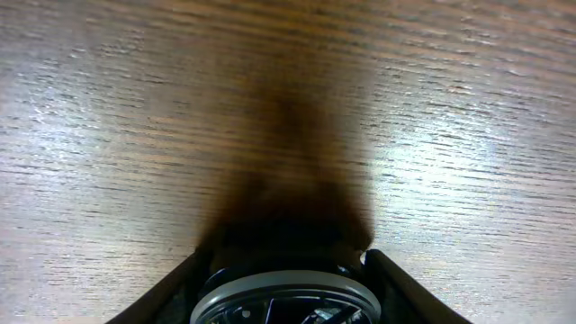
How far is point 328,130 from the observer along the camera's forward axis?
0.069 meters

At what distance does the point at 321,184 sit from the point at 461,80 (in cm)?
4.0

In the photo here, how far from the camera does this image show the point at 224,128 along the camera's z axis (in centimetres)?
6.7

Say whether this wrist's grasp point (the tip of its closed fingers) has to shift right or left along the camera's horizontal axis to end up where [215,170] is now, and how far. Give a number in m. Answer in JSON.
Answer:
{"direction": "left", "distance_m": 0.018}

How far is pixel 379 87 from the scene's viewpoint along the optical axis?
63 millimetres

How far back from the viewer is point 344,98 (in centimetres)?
6.4

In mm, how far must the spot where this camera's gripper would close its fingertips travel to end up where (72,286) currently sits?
79

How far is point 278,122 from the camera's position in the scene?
0.219 feet

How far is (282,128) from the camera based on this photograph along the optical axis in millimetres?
68

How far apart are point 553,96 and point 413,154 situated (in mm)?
32

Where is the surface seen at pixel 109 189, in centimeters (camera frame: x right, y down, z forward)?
(-4.8, 0.7, 7.7)

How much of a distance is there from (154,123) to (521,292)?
15.1 cm

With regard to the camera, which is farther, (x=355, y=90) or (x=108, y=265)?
(x=108, y=265)

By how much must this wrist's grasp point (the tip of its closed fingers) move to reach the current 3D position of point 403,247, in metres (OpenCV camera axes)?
(0.040, -0.005, 0.003)

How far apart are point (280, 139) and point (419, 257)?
0.227 feet

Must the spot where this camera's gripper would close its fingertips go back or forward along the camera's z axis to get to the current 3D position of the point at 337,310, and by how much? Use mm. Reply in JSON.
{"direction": "back", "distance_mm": 20}

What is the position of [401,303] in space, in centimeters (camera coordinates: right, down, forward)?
(2.5, 3.1, 6.4)

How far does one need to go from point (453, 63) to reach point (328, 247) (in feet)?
0.178

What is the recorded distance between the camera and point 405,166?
7.6 centimetres

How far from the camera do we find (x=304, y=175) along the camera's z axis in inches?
3.01

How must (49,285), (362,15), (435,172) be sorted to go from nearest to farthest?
(362,15) < (435,172) < (49,285)

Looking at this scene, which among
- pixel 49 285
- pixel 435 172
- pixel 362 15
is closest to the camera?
pixel 362 15

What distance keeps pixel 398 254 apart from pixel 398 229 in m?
0.014

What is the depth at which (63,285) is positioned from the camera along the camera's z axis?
10.4cm

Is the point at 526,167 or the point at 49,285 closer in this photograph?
the point at 526,167

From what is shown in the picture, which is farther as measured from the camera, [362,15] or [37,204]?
[37,204]

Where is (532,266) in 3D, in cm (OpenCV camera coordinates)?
(9.1, 3.9, 10.8)
